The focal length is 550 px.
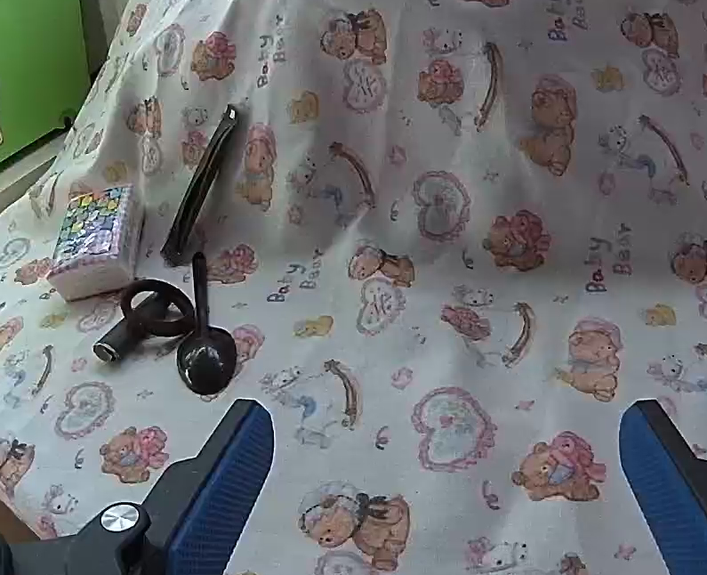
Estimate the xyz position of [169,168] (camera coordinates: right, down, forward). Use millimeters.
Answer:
(-126, -77, 349)

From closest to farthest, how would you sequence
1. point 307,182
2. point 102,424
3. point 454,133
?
1. point 102,424
2. point 454,133
3. point 307,182

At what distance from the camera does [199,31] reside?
0.310 metres

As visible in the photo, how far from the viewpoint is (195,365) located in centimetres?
24.5

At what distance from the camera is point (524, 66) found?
237mm

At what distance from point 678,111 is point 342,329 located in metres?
0.207

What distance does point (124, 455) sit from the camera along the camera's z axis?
0.688ft

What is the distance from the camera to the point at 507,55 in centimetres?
23.7

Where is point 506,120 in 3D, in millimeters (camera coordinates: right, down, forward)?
(70, -78, 241)

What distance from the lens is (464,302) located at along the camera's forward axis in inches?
10.00

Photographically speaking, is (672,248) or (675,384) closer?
(675,384)

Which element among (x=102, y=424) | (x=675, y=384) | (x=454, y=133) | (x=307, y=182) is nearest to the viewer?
(x=675, y=384)

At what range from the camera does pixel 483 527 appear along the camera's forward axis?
0.533ft

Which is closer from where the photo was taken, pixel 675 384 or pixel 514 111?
pixel 675 384

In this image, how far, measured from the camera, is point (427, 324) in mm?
232

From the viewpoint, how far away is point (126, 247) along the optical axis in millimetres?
314

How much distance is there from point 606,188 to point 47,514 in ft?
0.954

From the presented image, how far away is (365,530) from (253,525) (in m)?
0.040

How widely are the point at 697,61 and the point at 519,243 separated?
15.2 centimetres

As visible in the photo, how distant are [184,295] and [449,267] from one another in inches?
5.48

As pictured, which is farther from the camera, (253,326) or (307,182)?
(307,182)

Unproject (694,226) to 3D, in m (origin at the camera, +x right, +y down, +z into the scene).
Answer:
(0.169, -0.029, 0.233)

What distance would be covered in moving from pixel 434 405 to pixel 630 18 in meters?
0.229
